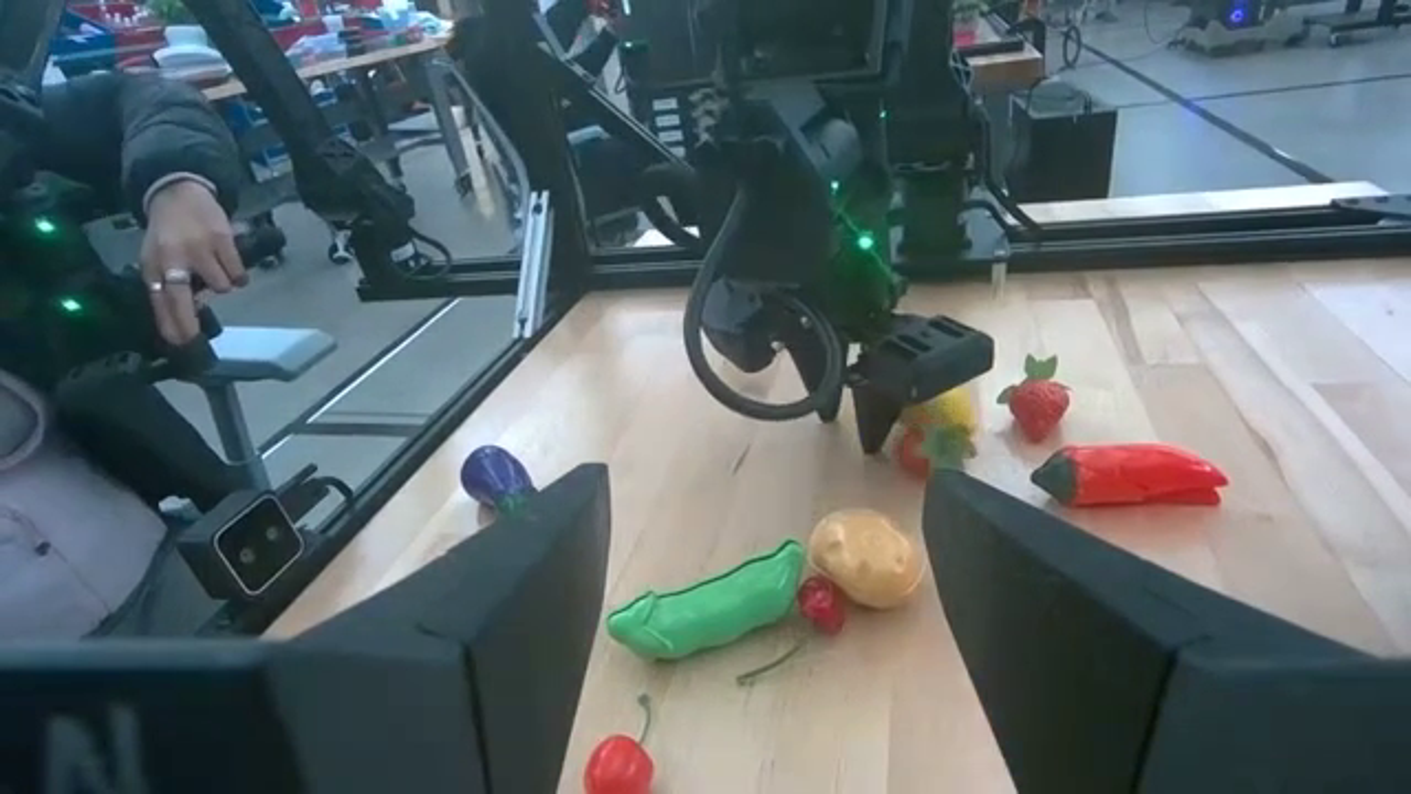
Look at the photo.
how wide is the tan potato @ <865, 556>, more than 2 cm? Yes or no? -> yes
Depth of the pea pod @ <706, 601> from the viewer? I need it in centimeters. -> I'd estimate 31.9 cm.
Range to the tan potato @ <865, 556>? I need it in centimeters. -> It's 32.0 cm away.
